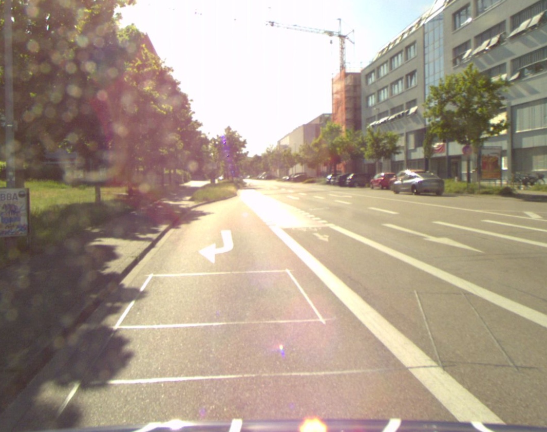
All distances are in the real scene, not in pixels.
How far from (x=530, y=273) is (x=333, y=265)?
9.97 ft

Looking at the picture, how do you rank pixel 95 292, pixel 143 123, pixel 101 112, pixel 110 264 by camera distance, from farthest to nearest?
pixel 143 123, pixel 101 112, pixel 110 264, pixel 95 292

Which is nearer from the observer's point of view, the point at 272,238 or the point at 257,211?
the point at 272,238

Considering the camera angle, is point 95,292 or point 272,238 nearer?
point 95,292

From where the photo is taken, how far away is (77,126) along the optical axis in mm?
12100

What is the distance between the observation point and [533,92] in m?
36.8

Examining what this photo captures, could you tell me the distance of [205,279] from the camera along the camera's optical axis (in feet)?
24.8

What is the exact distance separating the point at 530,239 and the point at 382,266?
4746 millimetres

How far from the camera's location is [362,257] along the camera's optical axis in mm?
9170

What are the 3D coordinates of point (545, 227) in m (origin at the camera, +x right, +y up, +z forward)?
(7.12, -0.25, 13.05)

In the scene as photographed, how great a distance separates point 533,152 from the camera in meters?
37.6

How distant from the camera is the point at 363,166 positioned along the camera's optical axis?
258 ft

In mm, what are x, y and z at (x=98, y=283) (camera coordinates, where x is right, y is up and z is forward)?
(-2627, -991, 6828)

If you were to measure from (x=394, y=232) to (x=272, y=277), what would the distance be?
19.1 ft

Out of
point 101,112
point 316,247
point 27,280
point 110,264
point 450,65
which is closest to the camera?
point 27,280

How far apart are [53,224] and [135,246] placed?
16.3ft

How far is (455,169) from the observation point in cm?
5447

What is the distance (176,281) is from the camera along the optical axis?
747cm

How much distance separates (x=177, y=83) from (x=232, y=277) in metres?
22.0

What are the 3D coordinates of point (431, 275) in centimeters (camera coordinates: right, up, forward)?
(243, -90, 763)

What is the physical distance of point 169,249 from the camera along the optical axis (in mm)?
10676

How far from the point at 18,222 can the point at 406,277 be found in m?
6.82

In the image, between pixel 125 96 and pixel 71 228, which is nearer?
pixel 125 96
